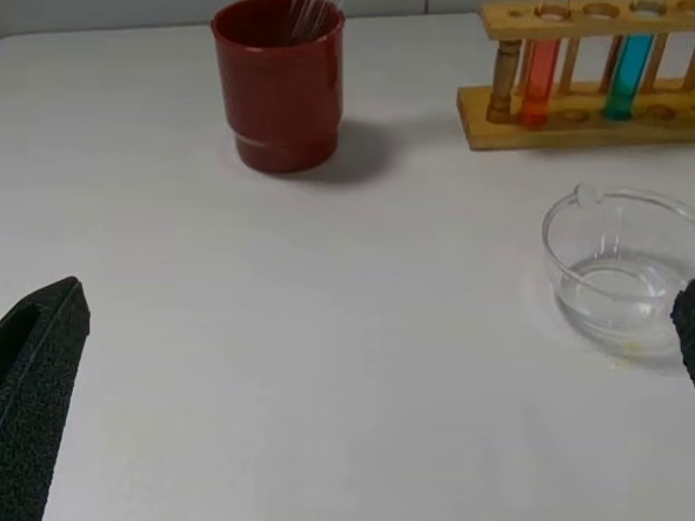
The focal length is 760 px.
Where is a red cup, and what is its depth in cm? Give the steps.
Position in the image: (282, 69)
Edge pixels: (222, 83), (341, 83)
Span in the image = 341 - 222 = 119 px
Real span ≈ 7.3 cm
Depth = focal length * real span / span in the image = 760 * 7.3 / 119 = 46.6 cm
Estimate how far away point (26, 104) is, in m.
0.57
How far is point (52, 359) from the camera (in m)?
0.11
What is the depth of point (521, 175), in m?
0.49
